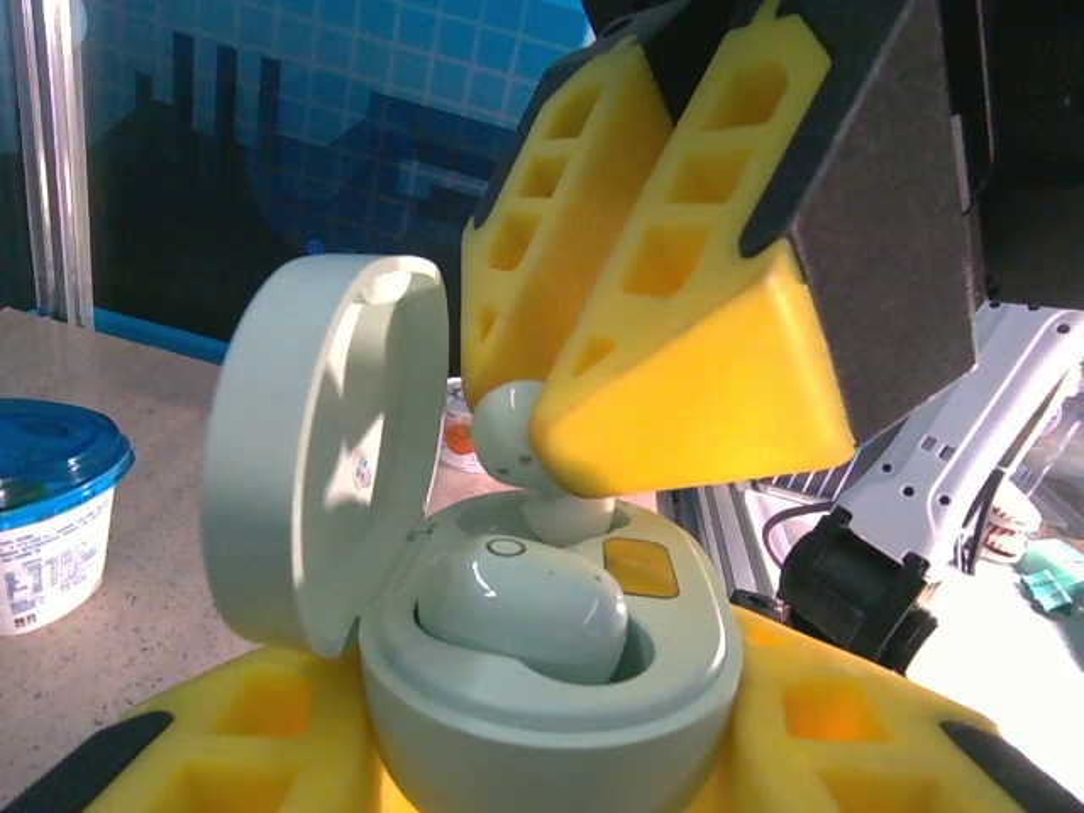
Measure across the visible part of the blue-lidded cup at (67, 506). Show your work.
True size ≈ 12.2 cm
Endpoints: (67, 403), (67, 612)
Apparent size = 612 − 403 = 209 px
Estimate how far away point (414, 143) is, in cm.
63.8
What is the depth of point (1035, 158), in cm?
9.6
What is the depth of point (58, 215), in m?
0.673
